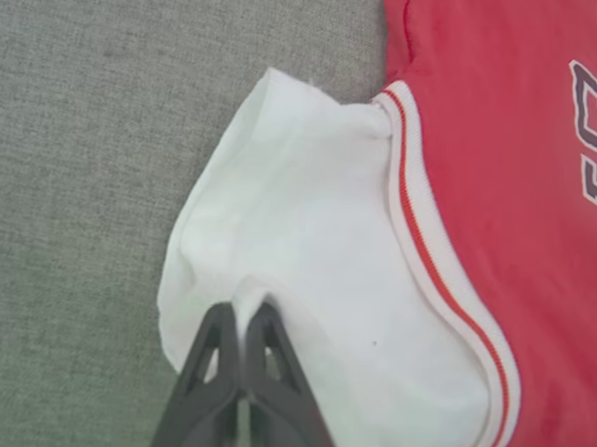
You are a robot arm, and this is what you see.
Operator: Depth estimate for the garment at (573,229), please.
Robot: 0.187 metres.
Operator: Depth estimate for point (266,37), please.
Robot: 0.172 metres.
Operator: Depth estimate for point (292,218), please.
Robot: 0.142 metres.
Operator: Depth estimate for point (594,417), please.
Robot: 0.163 metres.
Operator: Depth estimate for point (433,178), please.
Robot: 0.166 metres.
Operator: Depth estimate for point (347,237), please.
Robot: 0.149 metres.
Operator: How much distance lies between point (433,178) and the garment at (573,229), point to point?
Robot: 0.061 metres.
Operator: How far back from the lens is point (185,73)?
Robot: 0.158 metres.
